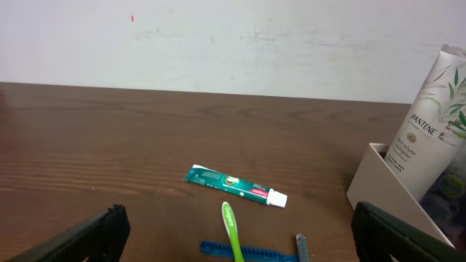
<question>If the only one of the toothpaste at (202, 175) and the white tube left unmoved is the one nearest the lens, is the white tube left unmoved?
(a) yes (b) no</question>
<answer>a</answer>
<question>Would the camera flash's light be weaker by the time it reached the toothpaste than at the white tube?
(a) no (b) yes</question>
<answer>b</answer>
<question>Which horizontal direction in the image must a gripper holding the white tube go to deliver it to the toothpaste, left or right?
(a) right (b) left</question>
<answer>b</answer>
<question>From the camera's view, which of the two is not the leftmost: the toothpaste or the white tube?
(a) the toothpaste (b) the white tube</question>
<answer>b</answer>
